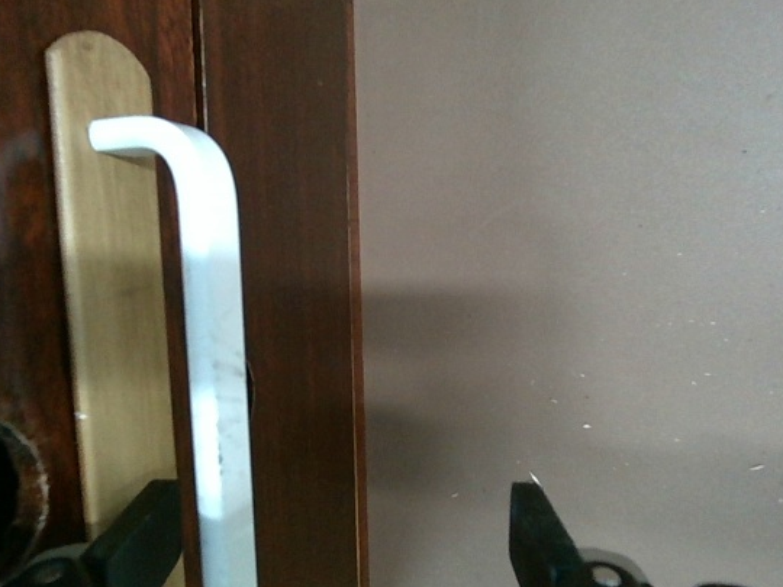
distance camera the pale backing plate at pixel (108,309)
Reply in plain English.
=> Looks like 13.6 cm.
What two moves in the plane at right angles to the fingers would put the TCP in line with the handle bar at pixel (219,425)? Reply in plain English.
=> About 2.7 cm left and 3.6 cm up.
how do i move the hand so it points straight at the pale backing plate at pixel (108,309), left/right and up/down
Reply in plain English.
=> That's 5.6 cm left and 6.2 cm up.
